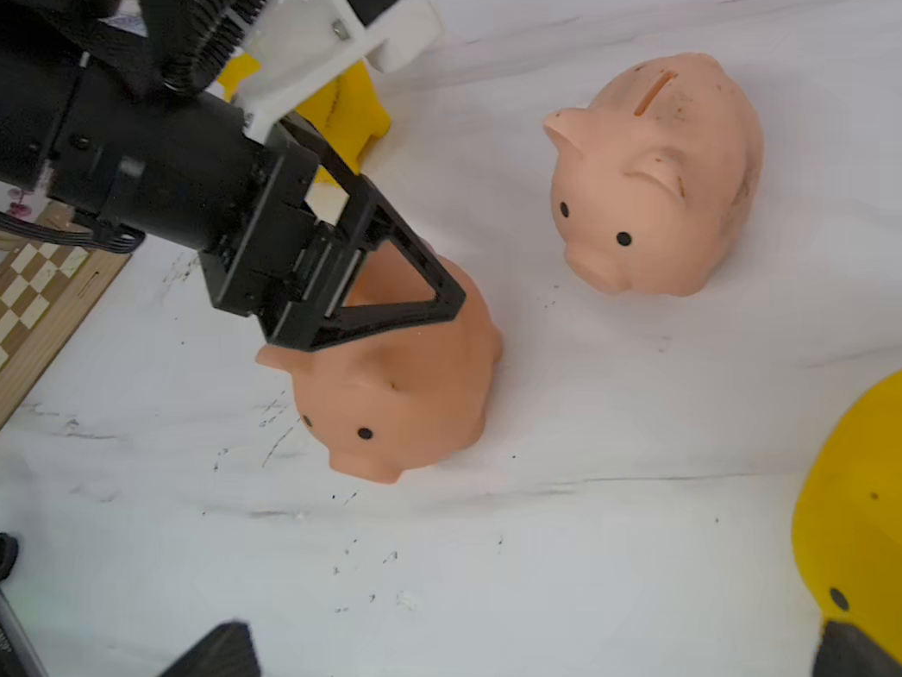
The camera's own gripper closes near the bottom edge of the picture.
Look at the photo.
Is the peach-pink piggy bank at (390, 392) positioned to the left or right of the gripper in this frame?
Left!
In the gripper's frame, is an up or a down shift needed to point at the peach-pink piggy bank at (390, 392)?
The gripper should go down.
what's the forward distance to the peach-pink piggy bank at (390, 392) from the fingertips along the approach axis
The peach-pink piggy bank at (390, 392): 151 millimetres.
